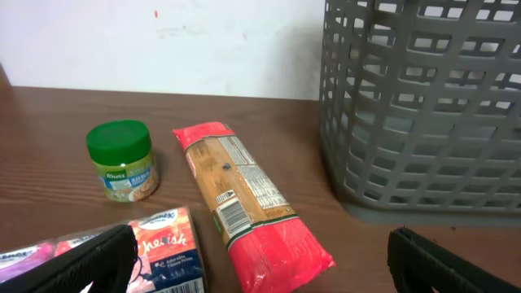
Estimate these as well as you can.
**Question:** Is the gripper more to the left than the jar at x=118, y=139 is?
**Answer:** no

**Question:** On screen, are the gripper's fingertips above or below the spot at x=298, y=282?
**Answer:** above

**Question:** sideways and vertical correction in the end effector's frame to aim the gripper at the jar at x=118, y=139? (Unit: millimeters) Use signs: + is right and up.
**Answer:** (-159, -48)

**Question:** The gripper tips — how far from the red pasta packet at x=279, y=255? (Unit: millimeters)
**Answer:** 159

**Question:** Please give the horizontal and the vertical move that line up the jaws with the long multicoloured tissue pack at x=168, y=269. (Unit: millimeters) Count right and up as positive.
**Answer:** (-71, -101)

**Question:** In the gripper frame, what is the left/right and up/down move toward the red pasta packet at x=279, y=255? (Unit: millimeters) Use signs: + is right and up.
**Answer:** (16, -122)

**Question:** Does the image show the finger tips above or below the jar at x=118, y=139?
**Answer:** below

